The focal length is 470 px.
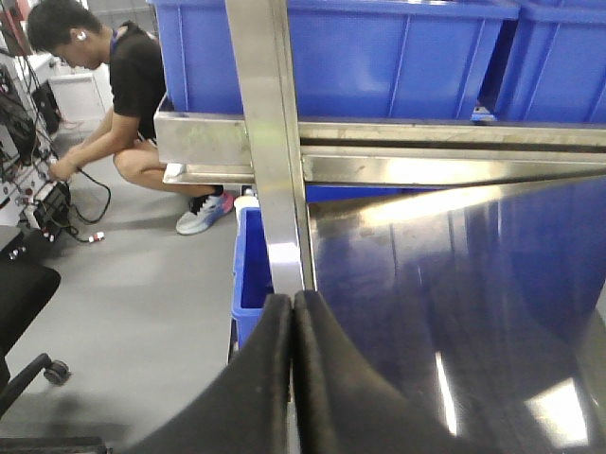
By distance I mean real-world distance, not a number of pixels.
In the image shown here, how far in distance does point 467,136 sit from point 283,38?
0.29m

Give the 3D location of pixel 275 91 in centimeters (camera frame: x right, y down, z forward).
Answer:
(-2.2, -14.3, 56.7)

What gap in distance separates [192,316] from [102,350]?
0.29 meters

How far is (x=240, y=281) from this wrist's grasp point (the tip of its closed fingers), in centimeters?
85.6

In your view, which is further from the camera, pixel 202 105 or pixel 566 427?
pixel 202 105

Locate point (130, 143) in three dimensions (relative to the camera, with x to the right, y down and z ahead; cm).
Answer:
(-59.5, -24.0, 171.3)

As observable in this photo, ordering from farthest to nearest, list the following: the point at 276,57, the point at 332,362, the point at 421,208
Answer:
1. the point at 421,208
2. the point at 276,57
3. the point at 332,362

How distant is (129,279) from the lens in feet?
5.71

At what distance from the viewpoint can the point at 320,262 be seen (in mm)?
536

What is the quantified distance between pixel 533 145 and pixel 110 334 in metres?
1.37

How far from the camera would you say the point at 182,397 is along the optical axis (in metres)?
1.32

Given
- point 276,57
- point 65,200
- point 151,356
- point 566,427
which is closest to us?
point 566,427

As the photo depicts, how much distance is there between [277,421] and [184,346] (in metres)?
1.50

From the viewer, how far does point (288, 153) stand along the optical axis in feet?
2.01

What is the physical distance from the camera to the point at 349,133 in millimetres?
638

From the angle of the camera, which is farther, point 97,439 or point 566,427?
point 97,439

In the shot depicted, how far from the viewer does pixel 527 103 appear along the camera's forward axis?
0.68 meters

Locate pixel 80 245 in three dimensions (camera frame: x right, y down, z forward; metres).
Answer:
(-0.875, 0.151, 1.940)

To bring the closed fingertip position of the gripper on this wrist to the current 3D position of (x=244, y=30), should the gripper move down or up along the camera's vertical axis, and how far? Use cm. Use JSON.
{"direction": "up", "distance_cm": 23.1}

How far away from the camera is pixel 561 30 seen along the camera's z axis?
0.62m

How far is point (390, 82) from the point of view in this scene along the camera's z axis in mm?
655

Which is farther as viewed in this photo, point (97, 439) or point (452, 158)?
point (97, 439)

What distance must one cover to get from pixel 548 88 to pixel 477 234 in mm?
275

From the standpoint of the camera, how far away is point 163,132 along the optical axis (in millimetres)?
631

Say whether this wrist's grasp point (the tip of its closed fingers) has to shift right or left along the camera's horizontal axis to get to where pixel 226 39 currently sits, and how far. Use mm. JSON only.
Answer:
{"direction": "left", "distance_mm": 88}

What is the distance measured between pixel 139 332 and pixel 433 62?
50.30 inches

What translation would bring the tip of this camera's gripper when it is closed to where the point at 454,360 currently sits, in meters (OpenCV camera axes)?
(0.137, 0.099, 0.278)
